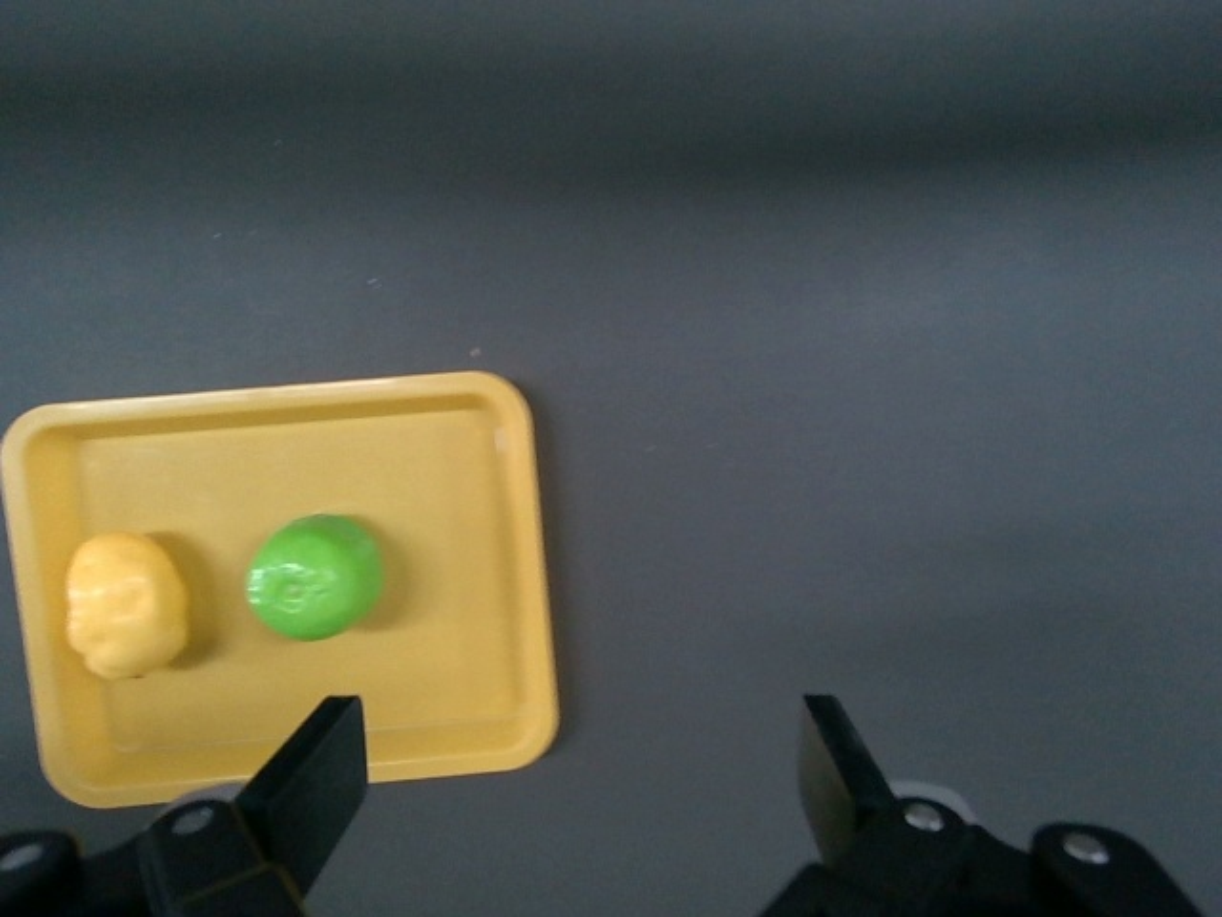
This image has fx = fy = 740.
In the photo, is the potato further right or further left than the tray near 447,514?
left
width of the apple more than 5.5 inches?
no
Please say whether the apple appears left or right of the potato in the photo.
right
